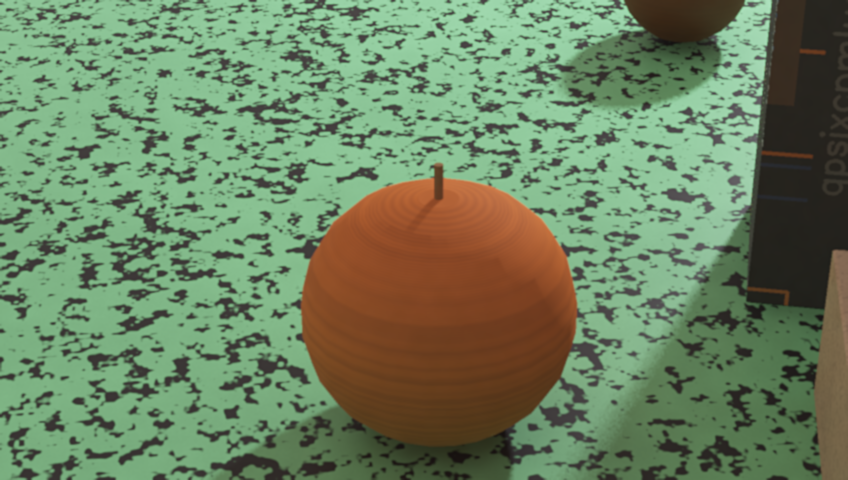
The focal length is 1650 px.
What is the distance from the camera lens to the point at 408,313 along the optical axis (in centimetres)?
42.8

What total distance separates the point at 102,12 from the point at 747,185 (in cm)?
32.3

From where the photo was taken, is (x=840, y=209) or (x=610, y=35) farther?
(x=610, y=35)

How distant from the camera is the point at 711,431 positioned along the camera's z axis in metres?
0.475

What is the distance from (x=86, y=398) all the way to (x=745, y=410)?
19.5 cm

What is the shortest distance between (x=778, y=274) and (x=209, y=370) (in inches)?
7.22

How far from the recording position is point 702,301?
53.8 centimetres

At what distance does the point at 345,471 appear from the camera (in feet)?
1.508

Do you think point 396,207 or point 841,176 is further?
point 841,176

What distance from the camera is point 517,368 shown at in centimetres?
43.6

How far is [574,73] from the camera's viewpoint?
27.61 inches

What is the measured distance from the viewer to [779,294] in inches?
20.97

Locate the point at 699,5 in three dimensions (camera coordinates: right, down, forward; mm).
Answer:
(117, -99, 698)

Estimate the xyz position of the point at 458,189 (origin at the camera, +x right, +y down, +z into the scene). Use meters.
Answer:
(0.009, -0.014, 0.454)

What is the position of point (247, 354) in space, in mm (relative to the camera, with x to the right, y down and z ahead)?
(-55, 36, 512)

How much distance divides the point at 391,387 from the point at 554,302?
0.049 metres

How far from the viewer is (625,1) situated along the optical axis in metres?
0.720

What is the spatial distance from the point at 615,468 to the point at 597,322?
77 millimetres

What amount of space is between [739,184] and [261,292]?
0.187 m

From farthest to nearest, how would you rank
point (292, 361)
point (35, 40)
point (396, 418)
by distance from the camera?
1. point (35, 40)
2. point (292, 361)
3. point (396, 418)

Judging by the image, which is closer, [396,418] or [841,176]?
[396,418]

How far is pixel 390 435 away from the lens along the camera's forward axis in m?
0.453

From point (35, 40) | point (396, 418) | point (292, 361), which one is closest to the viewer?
point (396, 418)
